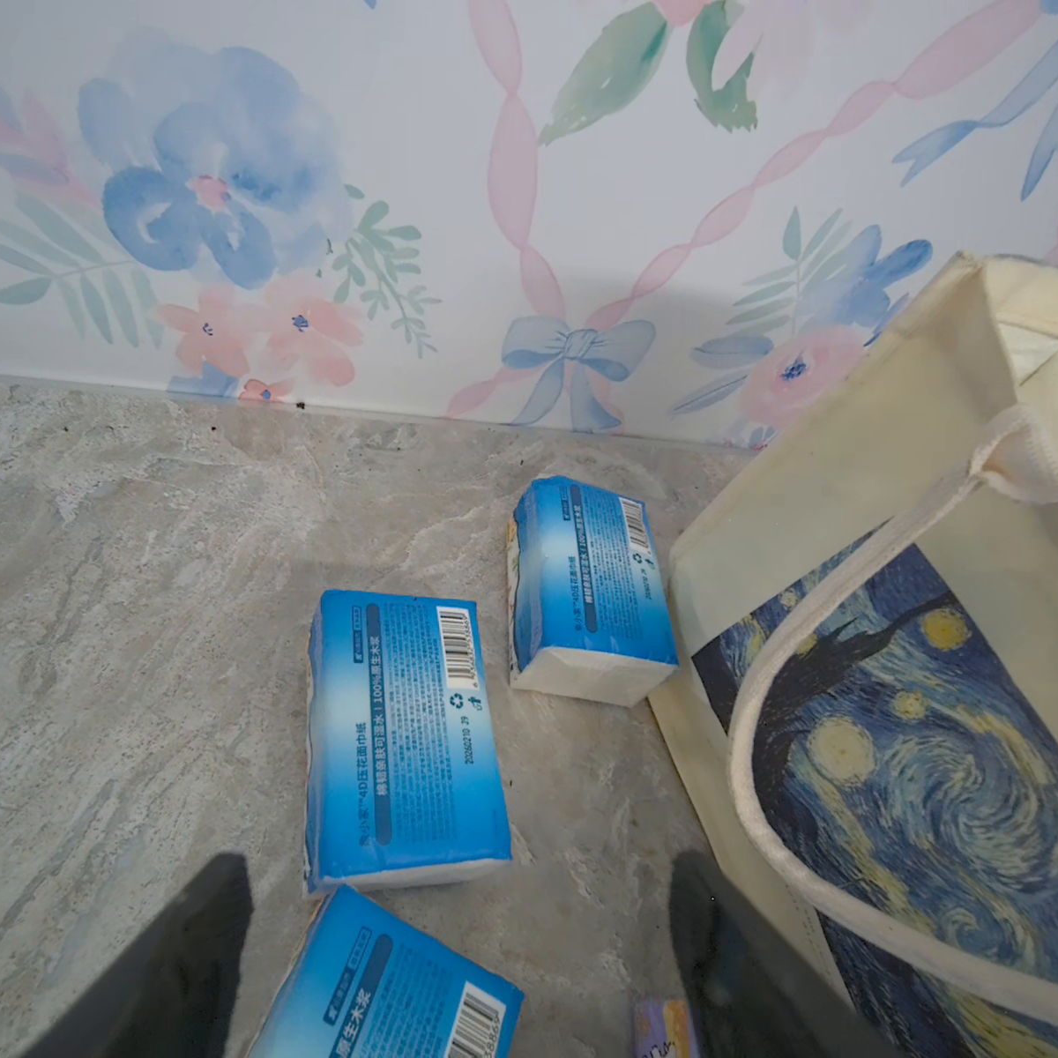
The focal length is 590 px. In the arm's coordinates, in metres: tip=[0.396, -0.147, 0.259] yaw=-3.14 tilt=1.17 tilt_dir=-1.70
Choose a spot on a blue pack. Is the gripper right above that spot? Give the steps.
Blue pack: at (388, 989)
Where the gripper would land: (324, 979)
Gap right in the picture ≈ 0.025 m
Gap up in the picture ≈ -0.002 m
Picture right, in the arm's axes = (cos(yaw), sin(yaw)) = (cos(-3.14), sin(-3.14)) = (-1.000, -0.002)
Picture up, in the arm's axes = (-sin(yaw), cos(yaw)) = (0.002, -1.000)
Move = gap right × picture right + gap up × picture up = 0.025 × (-1.000, -0.002) + (-0.002) × (0.002, -1.000) = (-0.025, 0.002) m
Goal = tip + move = (0.396, -0.147) + (-0.025, 0.002) = (0.371, -0.145) m
Length of the move = √((-0.025)² + 0.002²) = 0.025 m
Lined up (within 0.02 m)? 0.025 ≥ 0.02, so no
